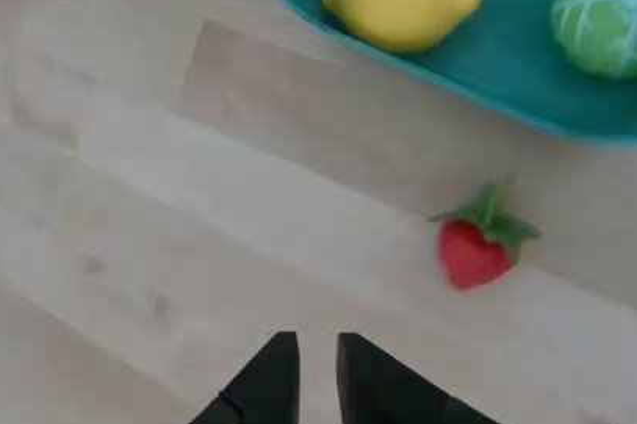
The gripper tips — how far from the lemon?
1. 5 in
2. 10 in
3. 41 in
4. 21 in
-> 1. 5 in
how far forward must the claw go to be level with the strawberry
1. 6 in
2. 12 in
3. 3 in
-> 3. 3 in
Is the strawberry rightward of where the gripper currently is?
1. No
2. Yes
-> 2. Yes
